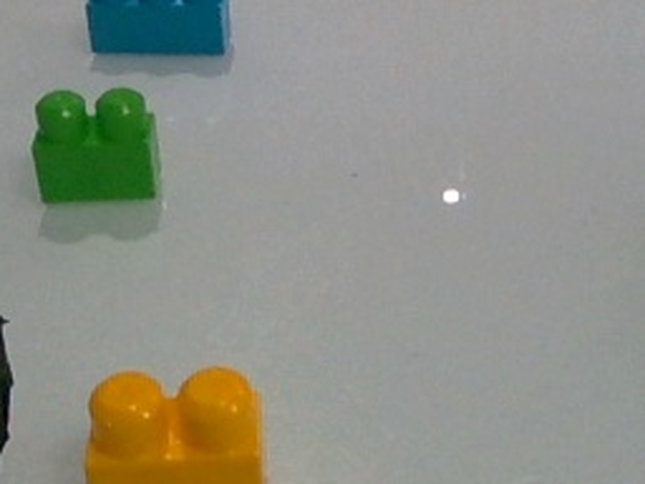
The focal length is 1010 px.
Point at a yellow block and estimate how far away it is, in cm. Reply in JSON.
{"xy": [180, 447], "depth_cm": 35.7}
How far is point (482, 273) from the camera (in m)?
0.499
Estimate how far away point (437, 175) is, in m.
0.576
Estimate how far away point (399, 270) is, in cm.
50.3
